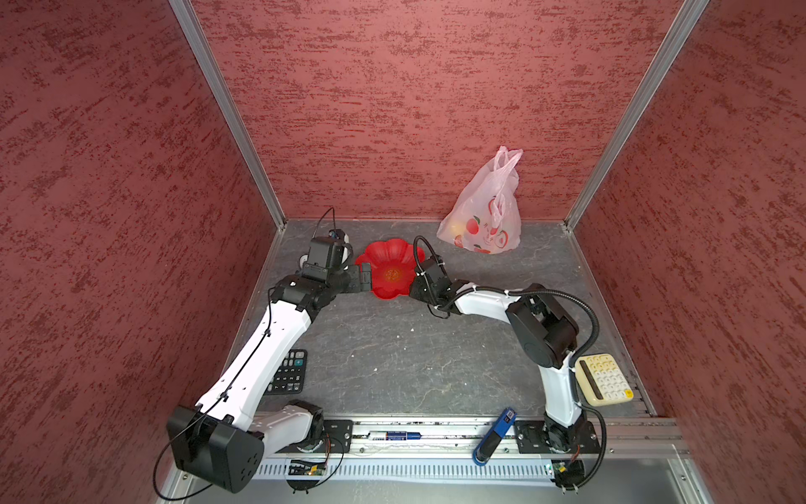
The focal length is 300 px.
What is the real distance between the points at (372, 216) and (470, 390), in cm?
75.9
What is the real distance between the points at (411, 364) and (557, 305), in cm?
46.8
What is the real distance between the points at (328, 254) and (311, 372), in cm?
46.2
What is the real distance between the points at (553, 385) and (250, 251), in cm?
99.9
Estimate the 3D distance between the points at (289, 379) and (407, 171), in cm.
75.2
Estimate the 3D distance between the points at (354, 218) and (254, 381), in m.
0.897
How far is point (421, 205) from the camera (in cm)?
121.9
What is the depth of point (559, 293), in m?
0.506
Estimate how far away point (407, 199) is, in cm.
119.2
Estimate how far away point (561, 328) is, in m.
0.549
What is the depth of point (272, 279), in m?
1.058
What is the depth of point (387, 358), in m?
0.889
